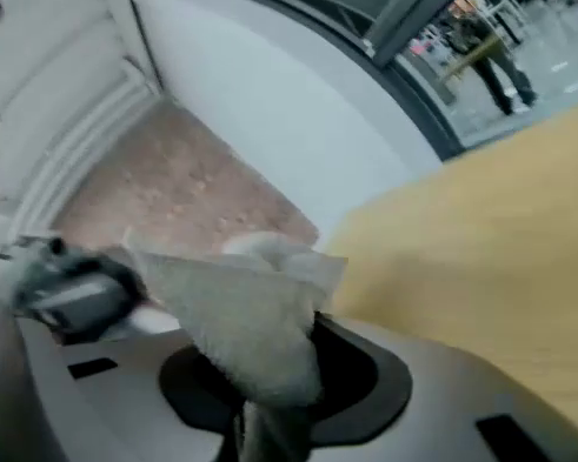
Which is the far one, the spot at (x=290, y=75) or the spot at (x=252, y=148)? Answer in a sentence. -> Of the spot at (x=290, y=75) and the spot at (x=252, y=148), the camera is farther from the spot at (x=252, y=148).
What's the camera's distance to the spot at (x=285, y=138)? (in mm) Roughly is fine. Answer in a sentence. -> Seen from the camera, the spot at (x=285, y=138) lies at a depth of 845 millimeters.
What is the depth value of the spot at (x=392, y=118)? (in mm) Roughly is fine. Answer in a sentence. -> Along the camera's viewing axis, the spot at (x=392, y=118) is 566 millimeters out.
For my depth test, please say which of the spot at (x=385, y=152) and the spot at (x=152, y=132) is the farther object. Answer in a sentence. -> Checking the spot at (x=385, y=152) against the spot at (x=152, y=132), the farther from the camera turns out to be the spot at (x=152, y=132).
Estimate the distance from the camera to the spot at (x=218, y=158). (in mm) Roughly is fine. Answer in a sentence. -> The distance between the lens and the spot at (x=218, y=158) is 1448 millimeters.
